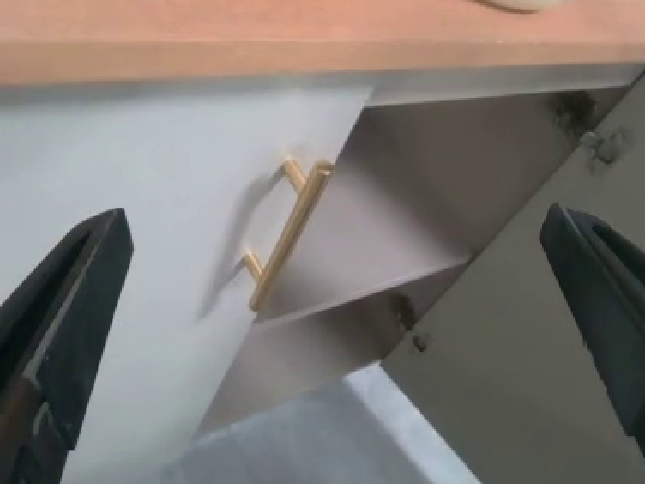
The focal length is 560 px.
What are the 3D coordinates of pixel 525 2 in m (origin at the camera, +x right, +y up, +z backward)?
(0.120, 0.142, -0.336)

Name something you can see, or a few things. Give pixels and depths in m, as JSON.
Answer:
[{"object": "gold bar handle", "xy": [280, 251], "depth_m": 0.365}]

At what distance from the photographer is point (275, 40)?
206mm

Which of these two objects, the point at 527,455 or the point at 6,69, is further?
the point at 527,455

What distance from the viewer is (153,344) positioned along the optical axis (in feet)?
1.297

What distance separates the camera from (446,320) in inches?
32.47

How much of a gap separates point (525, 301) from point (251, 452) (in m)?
0.489

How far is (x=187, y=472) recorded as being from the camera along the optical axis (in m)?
0.837

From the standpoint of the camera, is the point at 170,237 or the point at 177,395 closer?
the point at 170,237

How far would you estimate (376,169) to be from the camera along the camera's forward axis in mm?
820

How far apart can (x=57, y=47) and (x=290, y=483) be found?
85.8 centimetres

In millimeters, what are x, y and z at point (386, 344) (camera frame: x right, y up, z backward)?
(107, -171, -944)

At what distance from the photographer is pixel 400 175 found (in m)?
0.830

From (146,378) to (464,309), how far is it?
1.609 feet

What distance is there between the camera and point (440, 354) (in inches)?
33.61

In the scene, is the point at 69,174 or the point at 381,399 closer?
the point at 69,174

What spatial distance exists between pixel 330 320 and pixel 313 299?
336mm

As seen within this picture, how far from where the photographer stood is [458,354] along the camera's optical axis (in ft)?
2.719
